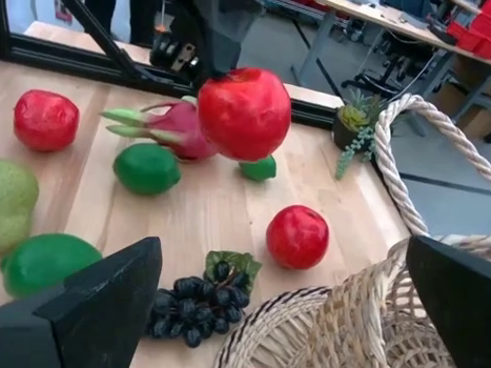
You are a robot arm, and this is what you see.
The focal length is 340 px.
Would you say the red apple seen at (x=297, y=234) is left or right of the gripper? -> right
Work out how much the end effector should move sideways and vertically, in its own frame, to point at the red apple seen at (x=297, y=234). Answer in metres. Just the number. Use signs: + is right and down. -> [0.045, 0.139]
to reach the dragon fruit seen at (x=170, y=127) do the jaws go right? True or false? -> False
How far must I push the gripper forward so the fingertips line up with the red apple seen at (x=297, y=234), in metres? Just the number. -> 0.273
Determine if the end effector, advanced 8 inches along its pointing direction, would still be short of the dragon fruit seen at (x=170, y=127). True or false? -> True
